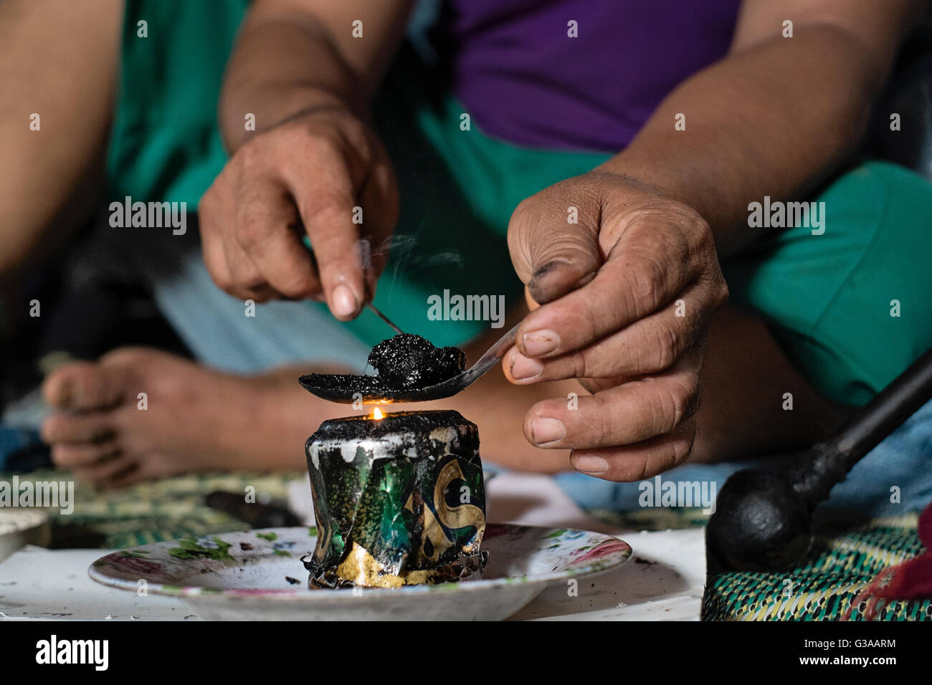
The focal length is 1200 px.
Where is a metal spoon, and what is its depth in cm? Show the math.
Location: (406, 393)
Opposite edges: (311, 393), (512, 343)
Apparent span = sqrt((512 - 311)^2 + (393 - 343)^2) = 207 px
True span: about 8.4 cm
Distance = focal length * true span / apparent span = 1200 * 8.4 / 207 = 48.7 cm
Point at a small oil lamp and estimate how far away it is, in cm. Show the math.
Location: (395, 499)
Opposite edges: (319, 585), (468, 421)
Apparent span = sqrt((468 - 319)^2 + (585 - 421)^2) = 222 px
True span: about 8.7 cm
Distance = focal length * true span / apparent span = 1200 * 8.7 / 222 = 47.0 cm
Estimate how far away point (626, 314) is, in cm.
45.8
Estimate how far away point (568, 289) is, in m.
0.452
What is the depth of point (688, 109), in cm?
60.4
